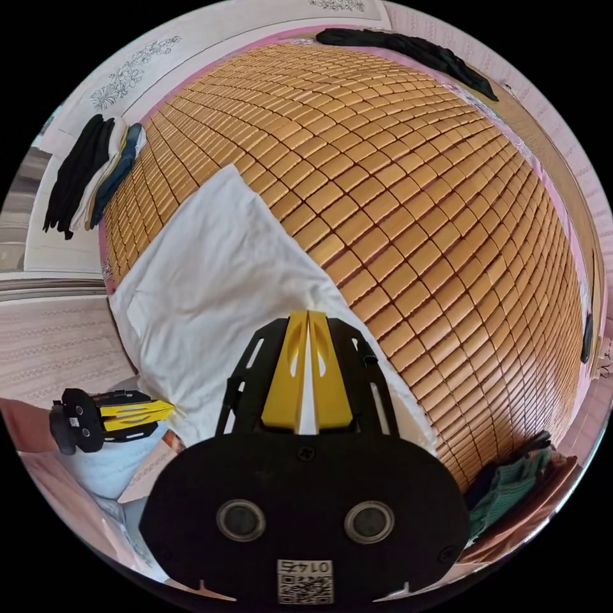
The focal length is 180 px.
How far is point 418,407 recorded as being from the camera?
0.15 meters
